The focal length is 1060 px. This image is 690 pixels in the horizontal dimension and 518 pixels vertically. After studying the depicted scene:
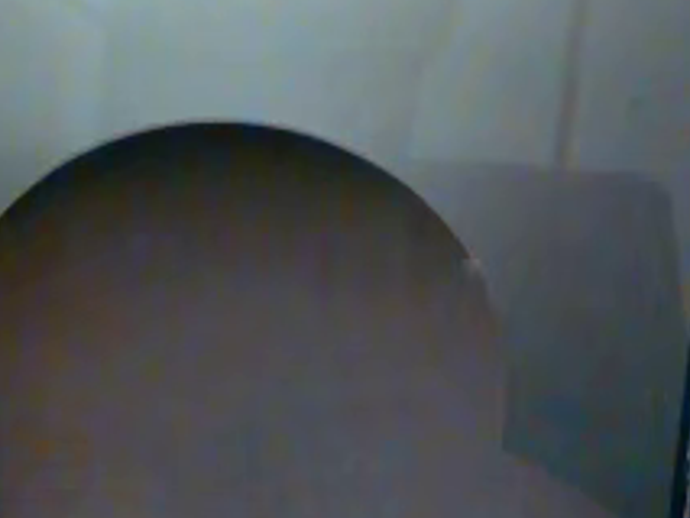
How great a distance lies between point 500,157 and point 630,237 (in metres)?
0.013

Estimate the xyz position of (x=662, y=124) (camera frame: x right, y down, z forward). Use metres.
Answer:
(0.025, -0.011, 0.088)

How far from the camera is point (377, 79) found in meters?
0.083

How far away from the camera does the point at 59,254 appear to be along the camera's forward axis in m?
0.084

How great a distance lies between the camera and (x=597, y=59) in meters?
0.086

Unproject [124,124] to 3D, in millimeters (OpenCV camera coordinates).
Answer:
(-18, -11, 82)

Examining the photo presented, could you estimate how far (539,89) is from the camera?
3.37 inches

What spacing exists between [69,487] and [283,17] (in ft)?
0.146

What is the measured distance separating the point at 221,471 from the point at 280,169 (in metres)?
0.027

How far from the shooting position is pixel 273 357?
0.294ft

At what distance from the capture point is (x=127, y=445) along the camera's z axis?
91 millimetres

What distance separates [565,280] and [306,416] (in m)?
0.025

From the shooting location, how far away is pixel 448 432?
9.4 centimetres

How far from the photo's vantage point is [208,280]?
8.7 centimetres

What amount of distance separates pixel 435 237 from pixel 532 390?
17 mm

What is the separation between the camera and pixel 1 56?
7.9cm

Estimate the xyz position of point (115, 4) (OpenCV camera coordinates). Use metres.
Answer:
(-0.018, -0.020, 0.079)
